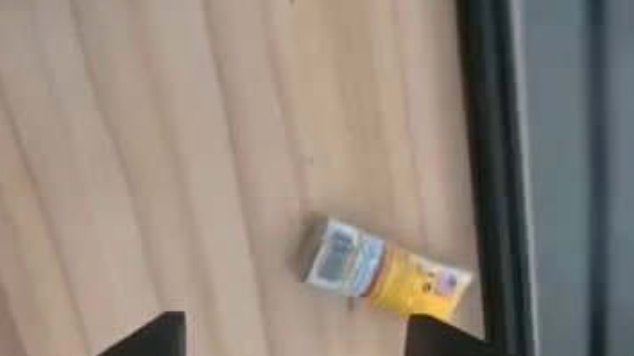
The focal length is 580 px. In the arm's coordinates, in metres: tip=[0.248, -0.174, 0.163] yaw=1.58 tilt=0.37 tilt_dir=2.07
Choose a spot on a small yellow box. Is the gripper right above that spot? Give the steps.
Small yellow box: pixel (387, 274)
Where the gripper would land: (153, 210)
Error right in the image: about 0.116 m
Error up in the image: about -0.035 m
Image right, in the arm's axes = (cos(yaw), sin(yaw)) = (cos(1.58), sin(1.58)) = (-0.009, 1.000)
Image up, in the arm's axes = (-sin(yaw), cos(yaw)) = (-1.000, -0.009)
Move = error right * image right + error up * image up = 0.116 * (-0.009, 1.000) + (-0.035) * (-1.000, -0.009) = (0.034, 0.116) m
New position = tip + move = (0.248, -0.174) + (0.034, 0.116) = (0.282, -0.058) m
Distance to move = sqrt(0.034^2 + 0.116^2) = 0.121 m
Lined up (within 0.02 m)? 0.121 >= 0.02, so no
